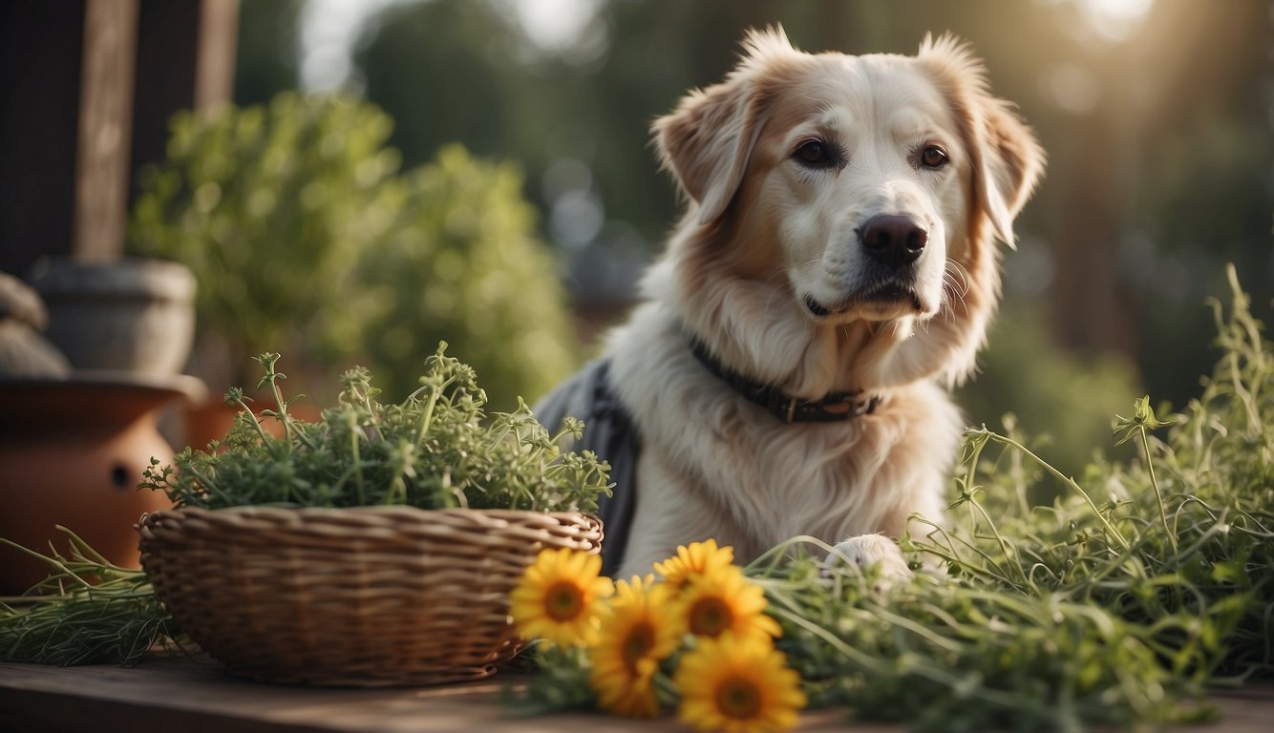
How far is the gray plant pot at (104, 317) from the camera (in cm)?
182.2
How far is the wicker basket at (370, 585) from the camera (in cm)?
93.9
